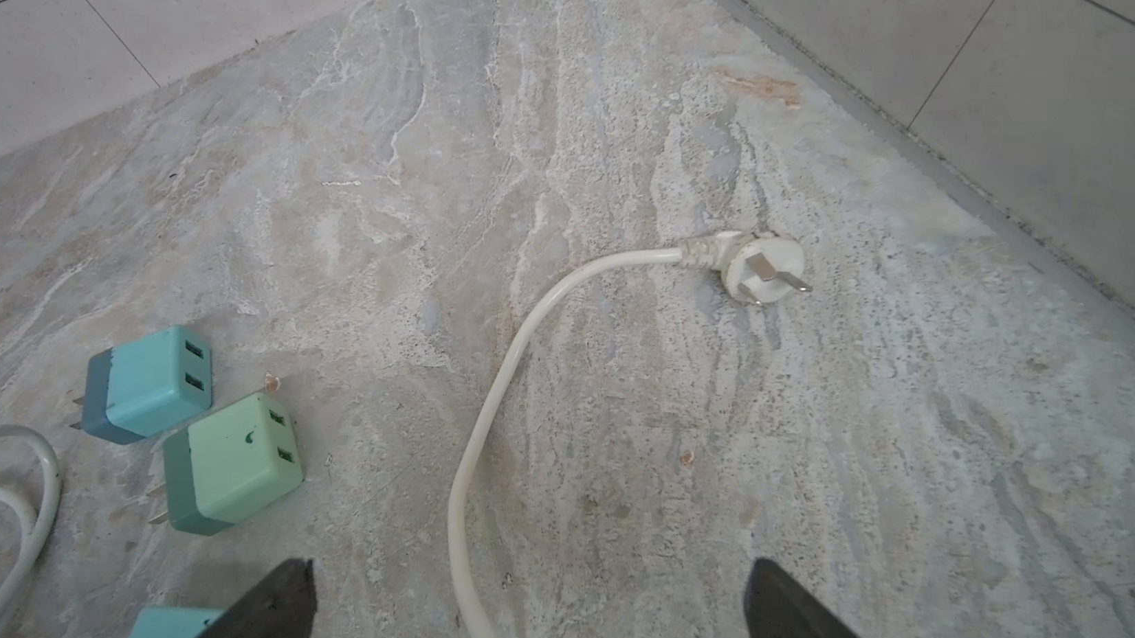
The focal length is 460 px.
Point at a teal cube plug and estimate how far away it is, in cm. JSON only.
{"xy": [232, 458], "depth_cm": 19.2}
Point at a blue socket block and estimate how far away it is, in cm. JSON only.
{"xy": [149, 378], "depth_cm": 21.8}
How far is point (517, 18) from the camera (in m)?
0.346
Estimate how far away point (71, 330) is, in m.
0.277
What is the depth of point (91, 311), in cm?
28.1
